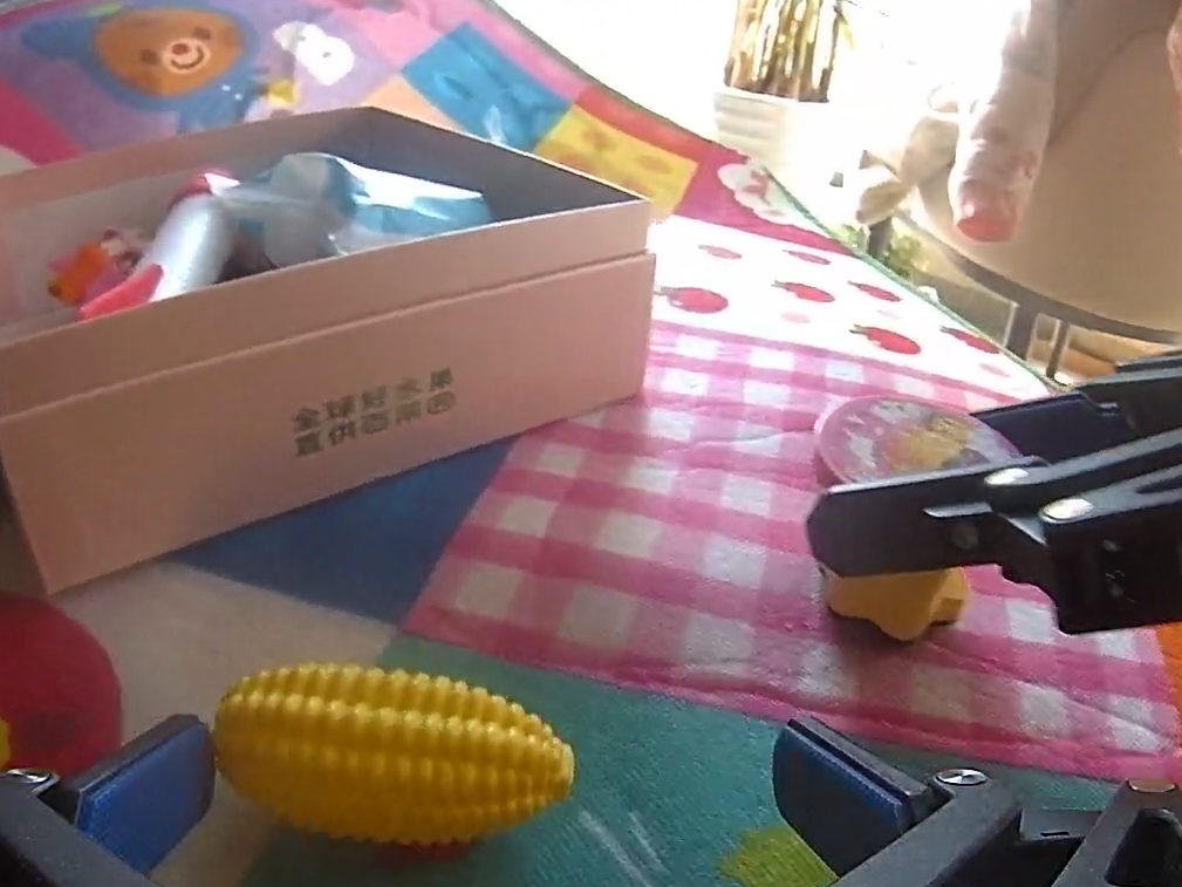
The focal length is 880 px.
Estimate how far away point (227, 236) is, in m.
0.303
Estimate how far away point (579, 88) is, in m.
0.590
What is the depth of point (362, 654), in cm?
19.8
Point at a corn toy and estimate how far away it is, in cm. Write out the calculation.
Pixel: (387, 755)
Edge pixels: (383, 844), (404, 670)
Apparent size = √((404 - 383)² + (844 - 670)²) = 175 px
Real size ≈ 2.9 cm
Depth = focal length · real size / apparent size = 880 · 2.9 / 175 = 14.6 cm
